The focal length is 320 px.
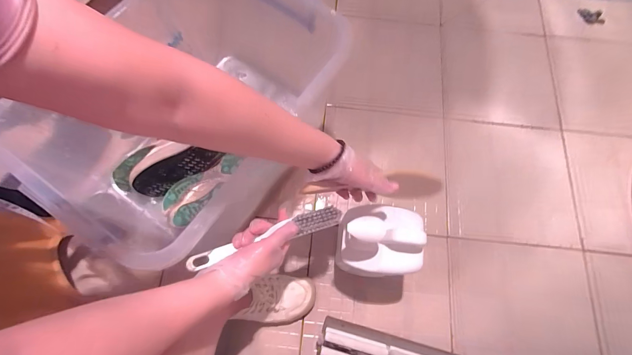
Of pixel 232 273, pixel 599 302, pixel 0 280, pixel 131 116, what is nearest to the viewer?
pixel 131 116

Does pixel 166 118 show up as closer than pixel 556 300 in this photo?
Yes

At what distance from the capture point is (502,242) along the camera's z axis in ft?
2.29

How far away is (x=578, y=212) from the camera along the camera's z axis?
704mm

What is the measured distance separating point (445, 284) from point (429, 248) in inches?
3.18

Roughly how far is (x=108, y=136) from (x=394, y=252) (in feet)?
1.84

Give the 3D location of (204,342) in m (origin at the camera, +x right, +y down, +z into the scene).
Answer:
(-0.150, 0.221, 0.424)

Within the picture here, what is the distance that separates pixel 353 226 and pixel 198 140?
259 millimetres

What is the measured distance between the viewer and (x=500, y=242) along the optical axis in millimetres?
700

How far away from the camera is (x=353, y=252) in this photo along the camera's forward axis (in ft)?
1.77

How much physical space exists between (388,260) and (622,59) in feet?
3.01

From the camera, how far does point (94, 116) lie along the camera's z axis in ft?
0.80

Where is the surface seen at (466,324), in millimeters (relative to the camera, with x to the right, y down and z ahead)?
(309, 302, 651)

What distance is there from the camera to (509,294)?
676 mm

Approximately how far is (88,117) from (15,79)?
5.4 centimetres

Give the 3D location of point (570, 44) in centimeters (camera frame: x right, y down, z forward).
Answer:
(71.0, -37.2, 88.1)

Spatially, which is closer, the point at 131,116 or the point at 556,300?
the point at 131,116

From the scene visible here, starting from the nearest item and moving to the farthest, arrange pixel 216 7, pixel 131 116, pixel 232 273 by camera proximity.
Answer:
pixel 131 116 → pixel 232 273 → pixel 216 7

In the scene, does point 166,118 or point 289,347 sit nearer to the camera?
point 166,118

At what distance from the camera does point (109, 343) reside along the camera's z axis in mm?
264

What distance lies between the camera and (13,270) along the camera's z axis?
52.9cm

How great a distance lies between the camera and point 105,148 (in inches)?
23.42

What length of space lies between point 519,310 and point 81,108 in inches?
31.91
